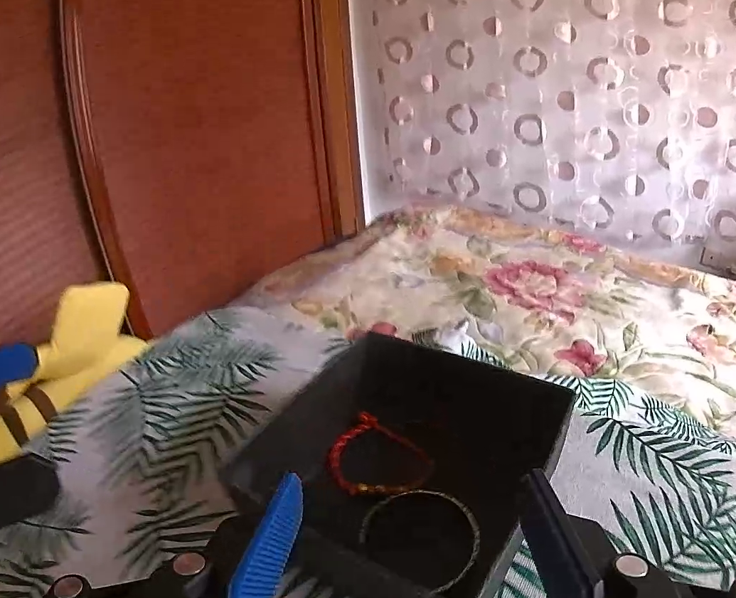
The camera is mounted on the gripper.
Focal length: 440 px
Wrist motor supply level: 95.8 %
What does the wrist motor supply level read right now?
The wrist motor supply level reads 95.8 %.

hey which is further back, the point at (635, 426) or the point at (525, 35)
The point at (525, 35).

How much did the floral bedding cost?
I can't tell its price from the photo.

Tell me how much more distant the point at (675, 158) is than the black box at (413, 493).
123.6 cm.

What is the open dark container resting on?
A leaf-patterned cloth

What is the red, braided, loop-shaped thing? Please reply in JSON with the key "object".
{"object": "bracelet"}

